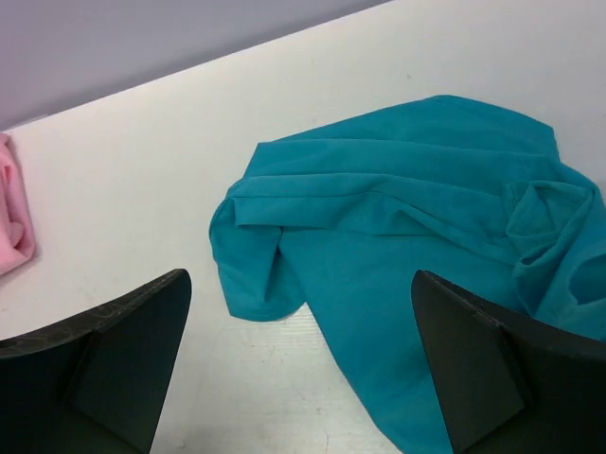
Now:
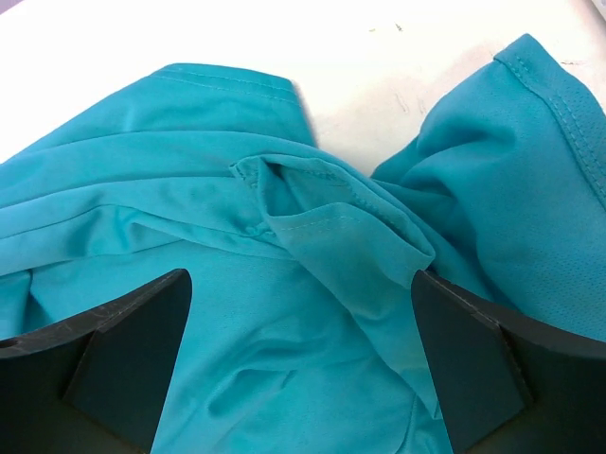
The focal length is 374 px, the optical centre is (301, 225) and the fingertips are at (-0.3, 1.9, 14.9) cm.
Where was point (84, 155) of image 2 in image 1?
[364, 150]
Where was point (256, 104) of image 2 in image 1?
[521, 141]
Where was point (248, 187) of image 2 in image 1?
[511, 204]
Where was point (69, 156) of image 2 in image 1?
[350, 148]
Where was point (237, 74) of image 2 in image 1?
[509, 114]
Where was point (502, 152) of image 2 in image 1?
out of view
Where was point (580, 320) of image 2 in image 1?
out of view
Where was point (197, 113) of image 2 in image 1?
[465, 137]
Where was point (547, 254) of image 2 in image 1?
out of view
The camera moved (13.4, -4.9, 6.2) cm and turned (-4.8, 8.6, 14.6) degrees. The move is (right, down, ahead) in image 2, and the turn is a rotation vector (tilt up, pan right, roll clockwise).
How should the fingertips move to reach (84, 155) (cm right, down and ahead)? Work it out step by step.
Match in image 1: (364, 150)
Lens distortion: small
Without the rotation = (364, 150) rotated by (4.8, -8.6, -14.6) degrees = (283, 111)
Disparity in x = 283 − 84 = 199 px
Pixels from centre = 283 − 301 = -18 px
Depth = (focal length × move right − pixels from centre × move ahead) ÷ disparity = (374 × 13.4 − (-18) × 6.2) ÷ 199 = (5011.6 − (-111.6)) ÷ 199 = 5123.2 ÷ 199 = 25.7 cm
Right of the camera = (x − centre x) × depth ÷ focal length = (84 − 301) × 25.7 ÷ 374 = -14.9 cm
Down from the camera = (y − centre y) × depth ÷ focal length = (155 − 225) × 25.7 ÷ 374 = -4.8 cm
From the fingertips = (right, down, depth) − fingertips = (-14.9, -4.8, 25.7) − (-0.3, 1.9, 14.9) = (-14.6, -6.7, 10.8) cm
Between the fingers? no
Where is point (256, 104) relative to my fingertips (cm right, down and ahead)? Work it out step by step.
Match in image 1: (521, 141)
Lens distortion: small
Without the rotation = (521, 141) rotated by (4.8, -8.6, -14.6) degrees = (426, 70)
Disparity in x = 426 − 256 = 170 px
Pixels from centre = 426 − 301 = 125 px
Depth = (focal length × move right − pixels from centre × move ahead) ÷ disparity = (374 × 13.4 − 125 × 6.2) ÷ 170 = (5011.6 − 775) ÷ 170 = 4236.6 ÷ 170 = 24.9 cm
Right of the camera = (x − centre x) × depth ÷ focal length = (256 − 301) × 24.9 ÷ 374 = -3.0 cm
Down from the camera = (y − centre y) × depth ÷ focal length = (104 − 225) × 24.9 ÷ 374 = -8.1 cm
From the fingertips = (right, down, depth) − fingertips = (-3.0, -8.1, 24.9) − (-0.3, 1.9, 14.9) = (-2.7, -10.0, 10.0) cm
Between the fingers? no
